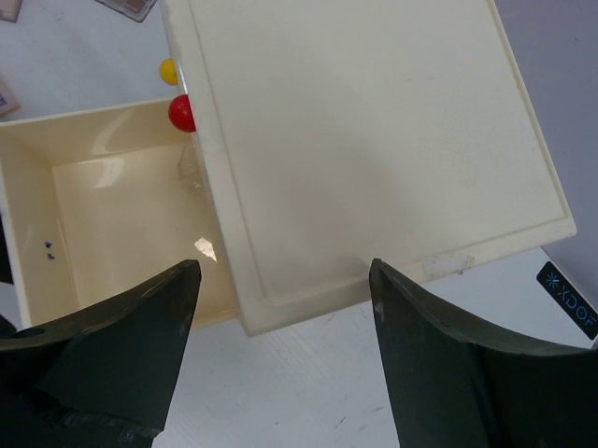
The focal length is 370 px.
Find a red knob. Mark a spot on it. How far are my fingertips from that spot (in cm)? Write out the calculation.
Where the fingertips would meet: pixel (283, 270), depth ≈ 14.9 cm
Red knob: pixel (179, 109), depth ≈ 18.1 cm
Ahead = object depth − fingertip depth = 18.1 − 14.9 = 3.2 cm
Right of the fingertips ≈ -5.3 cm
Down from the fingertips ≈ -7.6 cm
Straight-line distance = √(ahead² + right² + down²) = √(3.2² + (-5.3)² + (-7.6)²) = 9.8 cm
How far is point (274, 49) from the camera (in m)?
0.16
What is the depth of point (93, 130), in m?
0.25
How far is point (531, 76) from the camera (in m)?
0.34
